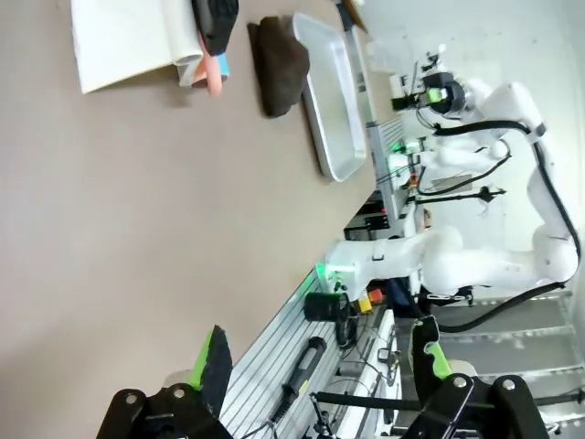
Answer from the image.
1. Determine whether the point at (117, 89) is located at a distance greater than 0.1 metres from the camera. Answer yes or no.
Yes
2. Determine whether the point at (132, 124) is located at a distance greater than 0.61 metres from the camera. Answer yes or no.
No
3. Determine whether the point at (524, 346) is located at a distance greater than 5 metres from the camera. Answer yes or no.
No
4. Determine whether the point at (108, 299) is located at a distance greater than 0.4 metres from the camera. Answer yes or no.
No
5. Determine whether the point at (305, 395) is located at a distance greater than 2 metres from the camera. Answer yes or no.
No
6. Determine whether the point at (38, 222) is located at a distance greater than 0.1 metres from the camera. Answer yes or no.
Yes
